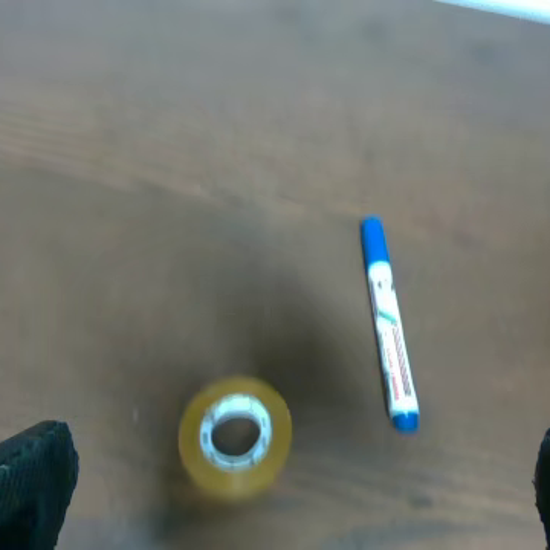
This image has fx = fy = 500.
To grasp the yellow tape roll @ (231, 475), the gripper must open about 5 cm.
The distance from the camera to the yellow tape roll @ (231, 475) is 23 cm.
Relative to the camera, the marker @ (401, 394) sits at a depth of 27 cm.
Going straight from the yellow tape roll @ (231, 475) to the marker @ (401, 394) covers 10 cm.
